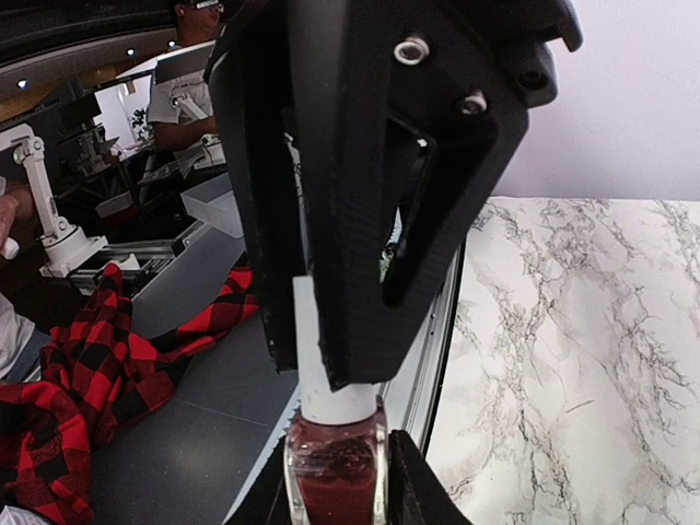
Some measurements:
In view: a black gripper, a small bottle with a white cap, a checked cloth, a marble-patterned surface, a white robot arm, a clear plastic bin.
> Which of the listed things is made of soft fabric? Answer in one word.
Cloth
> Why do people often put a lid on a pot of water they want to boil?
A lid traps heat and steam, so the water boils sooner.
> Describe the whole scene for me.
A black gripper holds a small glass bottle of dark red liquid by its white cap. To the right is a white surface with grey marble veining, and to the left a red and black checked cloth lies on a dark grey surface. People and white robot arms can be seen in the background.
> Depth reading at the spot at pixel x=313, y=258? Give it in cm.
About 6.7 cm from the camera.
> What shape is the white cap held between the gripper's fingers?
A tall, narrow cylinder
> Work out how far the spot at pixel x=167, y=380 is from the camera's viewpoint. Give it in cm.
About 36.1 cm from the camera.
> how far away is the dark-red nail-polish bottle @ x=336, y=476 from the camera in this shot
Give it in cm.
Maybe 6.5 cm.
